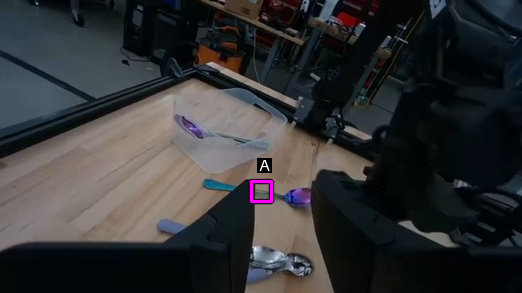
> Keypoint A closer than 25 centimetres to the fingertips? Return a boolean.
false
